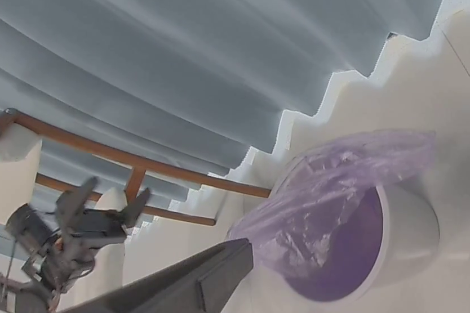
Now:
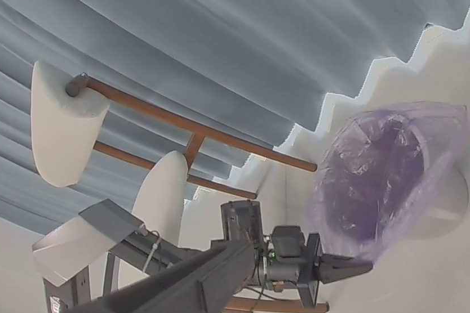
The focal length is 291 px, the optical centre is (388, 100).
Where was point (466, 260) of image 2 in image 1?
[439, 301]
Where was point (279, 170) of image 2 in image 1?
[235, 197]
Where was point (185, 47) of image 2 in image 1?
[120, 69]
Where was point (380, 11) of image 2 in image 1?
[336, 22]
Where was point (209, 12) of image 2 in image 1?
[146, 28]
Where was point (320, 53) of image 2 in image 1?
[271, 70]
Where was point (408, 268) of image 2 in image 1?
[377, 308]
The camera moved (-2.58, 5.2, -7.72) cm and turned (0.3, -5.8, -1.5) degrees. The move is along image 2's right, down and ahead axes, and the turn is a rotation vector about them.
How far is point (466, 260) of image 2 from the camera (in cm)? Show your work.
In image 1: (439, 301)
Lens distortion: too large to triangulate
Estimated depth ~ 53.5 cm
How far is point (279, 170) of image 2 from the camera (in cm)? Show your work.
In image 1: (235, 197)
Lens distortion: too large to triangulate
Estimated depth ~ 101.0 cm
